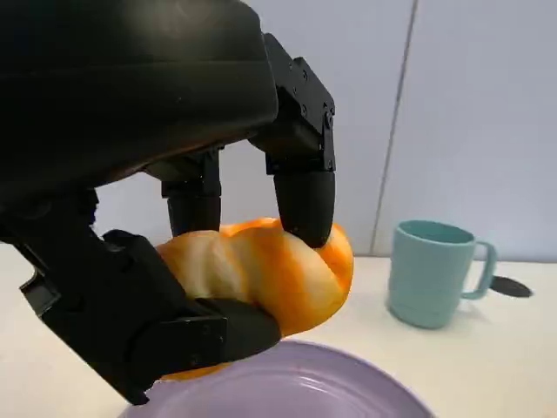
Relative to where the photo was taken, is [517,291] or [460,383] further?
[517,291]

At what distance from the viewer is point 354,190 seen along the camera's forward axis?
1.601 feet

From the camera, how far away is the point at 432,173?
485mm

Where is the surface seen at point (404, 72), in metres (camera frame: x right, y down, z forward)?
(0.152, -0.173, 0.428)

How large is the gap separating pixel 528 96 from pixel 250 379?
1.600 feet

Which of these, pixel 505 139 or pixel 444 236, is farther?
pixel 505 139

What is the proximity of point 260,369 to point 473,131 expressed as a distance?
41.2 cm

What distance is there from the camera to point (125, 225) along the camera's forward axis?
1.620 ft

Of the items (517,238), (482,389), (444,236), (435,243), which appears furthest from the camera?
(517,238)

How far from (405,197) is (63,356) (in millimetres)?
441

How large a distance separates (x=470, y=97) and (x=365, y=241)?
24.2 cm

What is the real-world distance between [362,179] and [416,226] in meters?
0.120

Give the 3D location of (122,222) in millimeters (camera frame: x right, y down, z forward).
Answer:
(-231, 17, 491)

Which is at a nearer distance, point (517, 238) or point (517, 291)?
point (517, 291)

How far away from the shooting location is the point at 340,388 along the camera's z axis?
256 mm

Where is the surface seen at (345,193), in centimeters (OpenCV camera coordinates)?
(8.9, -2.4, 48.9)

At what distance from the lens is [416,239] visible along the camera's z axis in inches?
13.10

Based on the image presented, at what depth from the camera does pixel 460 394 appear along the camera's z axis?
27.1 cm

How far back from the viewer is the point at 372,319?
36.7 centimetres

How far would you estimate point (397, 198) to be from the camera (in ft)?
1.630

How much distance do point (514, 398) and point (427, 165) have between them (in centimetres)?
29.9

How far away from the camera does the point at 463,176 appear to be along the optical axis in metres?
0.490

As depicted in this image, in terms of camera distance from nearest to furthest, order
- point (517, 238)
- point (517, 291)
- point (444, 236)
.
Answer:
1. point (444, 236)
2. point (517, 291)
3. point (517, 238)
